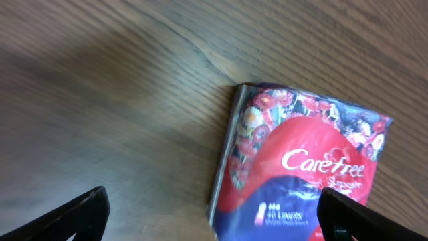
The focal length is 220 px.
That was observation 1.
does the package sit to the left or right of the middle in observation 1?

Right.

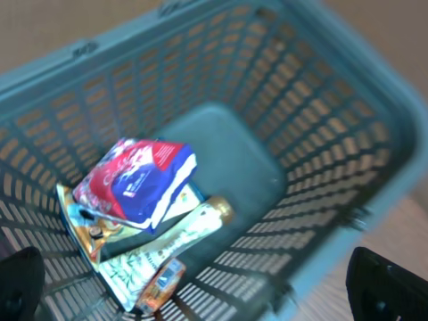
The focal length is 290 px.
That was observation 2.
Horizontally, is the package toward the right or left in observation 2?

Left.

